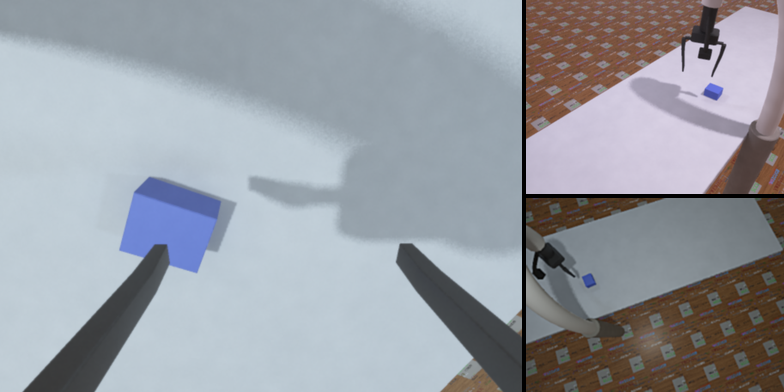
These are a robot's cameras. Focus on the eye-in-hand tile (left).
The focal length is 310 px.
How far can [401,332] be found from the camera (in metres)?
0.285

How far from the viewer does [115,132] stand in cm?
20.9

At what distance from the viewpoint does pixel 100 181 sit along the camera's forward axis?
22.1 centimetres

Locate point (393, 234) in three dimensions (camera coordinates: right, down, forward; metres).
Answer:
(0.107, 0.031, 0.246)

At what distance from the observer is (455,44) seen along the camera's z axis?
197 millimetres

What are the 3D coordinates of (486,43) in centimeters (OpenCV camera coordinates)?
(14.5, -9.8, 19.7)

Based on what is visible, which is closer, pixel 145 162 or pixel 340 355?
pixel 145 162

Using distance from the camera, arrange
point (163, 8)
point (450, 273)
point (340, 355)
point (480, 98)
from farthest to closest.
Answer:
point (340, 355)
point (450, 273)
point (480, 98)
point (163, 8)

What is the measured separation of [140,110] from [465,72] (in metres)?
0.217

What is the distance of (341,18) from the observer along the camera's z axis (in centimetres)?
18.9

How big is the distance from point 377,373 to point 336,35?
0.307 m

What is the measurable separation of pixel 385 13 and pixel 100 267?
27.4cm

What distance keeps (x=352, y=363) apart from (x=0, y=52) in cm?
37.0

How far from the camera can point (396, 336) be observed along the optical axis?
28.6 centimetres

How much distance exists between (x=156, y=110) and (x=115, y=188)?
0.216ft

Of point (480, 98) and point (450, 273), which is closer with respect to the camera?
point (480, 98)

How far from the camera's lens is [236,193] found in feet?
0.748

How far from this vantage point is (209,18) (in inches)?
7.33

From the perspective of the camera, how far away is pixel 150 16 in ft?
0.606

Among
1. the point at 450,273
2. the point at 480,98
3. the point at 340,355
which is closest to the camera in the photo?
the point at 480,98

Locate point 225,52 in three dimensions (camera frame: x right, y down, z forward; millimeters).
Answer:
(-23, -90, 193)

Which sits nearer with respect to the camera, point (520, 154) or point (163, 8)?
point (163, 8)

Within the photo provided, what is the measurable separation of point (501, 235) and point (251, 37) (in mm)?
250
